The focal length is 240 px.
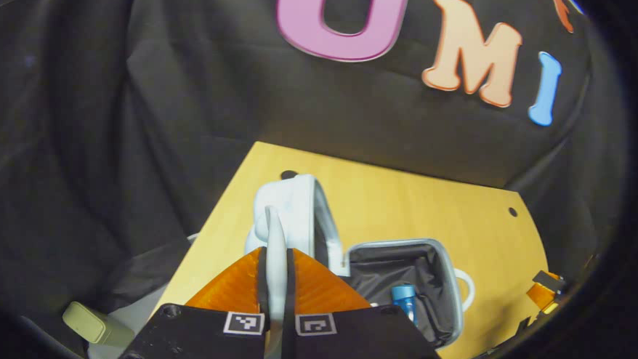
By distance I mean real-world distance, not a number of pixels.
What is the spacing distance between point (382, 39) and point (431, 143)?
1.196 feet

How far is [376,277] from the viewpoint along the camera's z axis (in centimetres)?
41.8

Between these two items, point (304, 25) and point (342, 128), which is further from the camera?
point (342, 128)

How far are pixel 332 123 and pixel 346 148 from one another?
0.102 meters

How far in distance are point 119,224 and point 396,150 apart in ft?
3.048

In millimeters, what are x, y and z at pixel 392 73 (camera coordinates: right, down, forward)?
(186, -278, 482)

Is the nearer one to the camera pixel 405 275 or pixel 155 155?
pixel 405 275

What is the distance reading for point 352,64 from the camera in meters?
0.475

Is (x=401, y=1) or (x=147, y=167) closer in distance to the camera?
(x=401, y=1)

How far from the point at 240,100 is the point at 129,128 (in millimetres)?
337

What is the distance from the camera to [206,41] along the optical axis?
16.91 inches

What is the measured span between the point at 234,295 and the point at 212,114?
2.143 ft

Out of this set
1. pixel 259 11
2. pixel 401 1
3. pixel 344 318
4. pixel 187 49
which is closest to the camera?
pixel 344 318

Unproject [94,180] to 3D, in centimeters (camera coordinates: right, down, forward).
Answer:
(-59.9, 2.8, 41.3)

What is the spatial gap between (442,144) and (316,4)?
1.783 ft

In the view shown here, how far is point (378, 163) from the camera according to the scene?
2.330 ft

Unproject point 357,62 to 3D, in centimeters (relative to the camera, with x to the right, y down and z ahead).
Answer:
(10.0, -30.0, 47.2)

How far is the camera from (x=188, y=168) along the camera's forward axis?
707mm

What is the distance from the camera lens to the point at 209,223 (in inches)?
17.40

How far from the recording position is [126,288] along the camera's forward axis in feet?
1.980

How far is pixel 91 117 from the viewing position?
1.099 ft

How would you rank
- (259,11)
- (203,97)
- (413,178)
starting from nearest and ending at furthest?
(259,11) < (203,97) < (413,178)

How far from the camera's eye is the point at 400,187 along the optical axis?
0.669 meters
